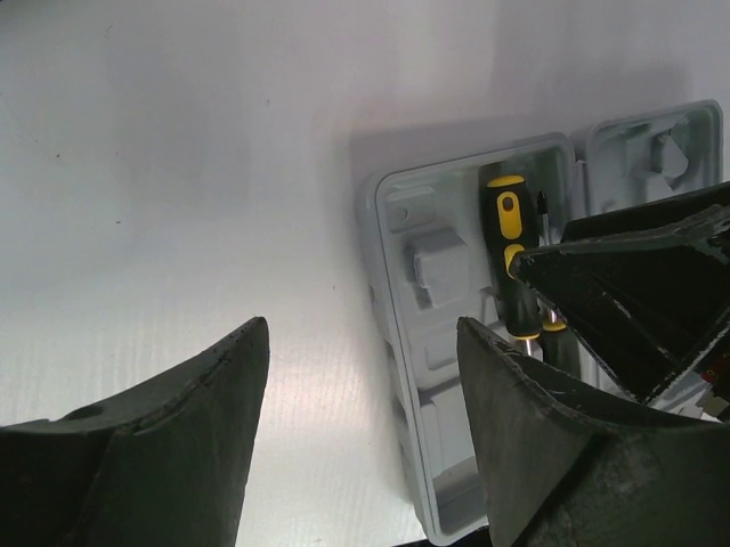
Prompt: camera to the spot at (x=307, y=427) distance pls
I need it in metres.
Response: 0.213 m.

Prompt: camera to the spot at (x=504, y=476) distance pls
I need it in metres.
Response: 0.099 m.

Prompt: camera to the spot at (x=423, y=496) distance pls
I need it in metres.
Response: 0.224 m.

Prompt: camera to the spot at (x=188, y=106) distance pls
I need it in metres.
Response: 0.170 m.

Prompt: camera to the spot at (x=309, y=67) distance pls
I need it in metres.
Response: 0.187 m.

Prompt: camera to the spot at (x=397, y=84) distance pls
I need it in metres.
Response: 0.205 m.

